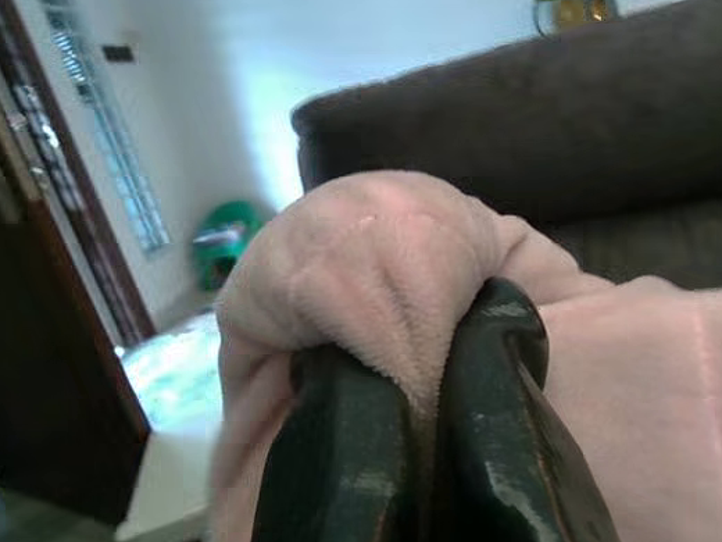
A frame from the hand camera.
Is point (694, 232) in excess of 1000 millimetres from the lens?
No.

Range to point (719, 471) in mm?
Approximately 85 millimetres.

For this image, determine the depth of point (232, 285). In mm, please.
Approximately 89 millimetres.

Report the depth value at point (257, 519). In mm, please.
Approximately 60 millimetres.

